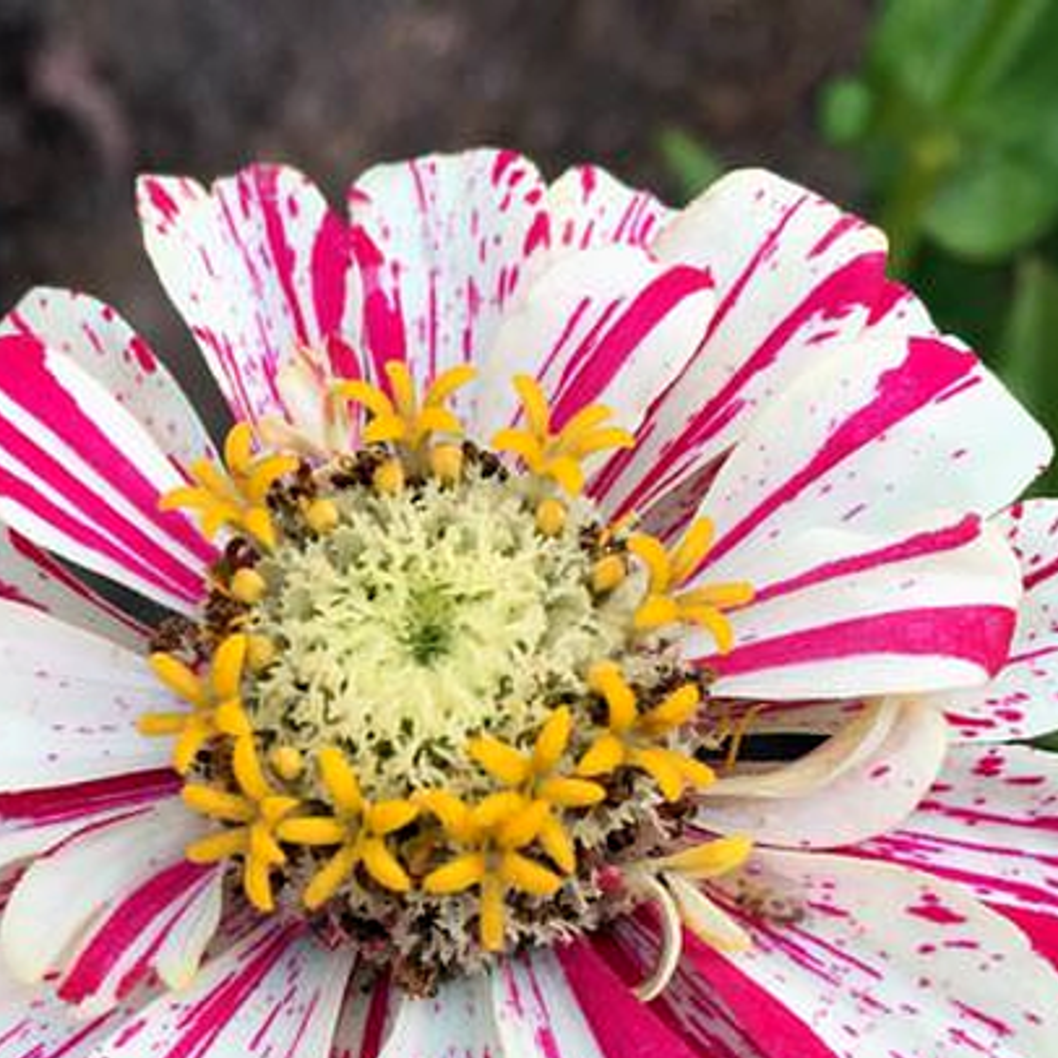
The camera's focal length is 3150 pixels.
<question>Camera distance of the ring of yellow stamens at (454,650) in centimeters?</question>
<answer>16.0</answer>
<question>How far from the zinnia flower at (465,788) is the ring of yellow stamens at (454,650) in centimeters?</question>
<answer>0.7</answer>
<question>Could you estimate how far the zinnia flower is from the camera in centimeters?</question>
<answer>15.8</answer>
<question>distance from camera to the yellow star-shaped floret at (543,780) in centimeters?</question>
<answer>15.7</answer>
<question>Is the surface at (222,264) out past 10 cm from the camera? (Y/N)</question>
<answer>Y</answer>
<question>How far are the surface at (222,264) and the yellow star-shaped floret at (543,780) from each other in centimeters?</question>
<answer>3.4</answer>
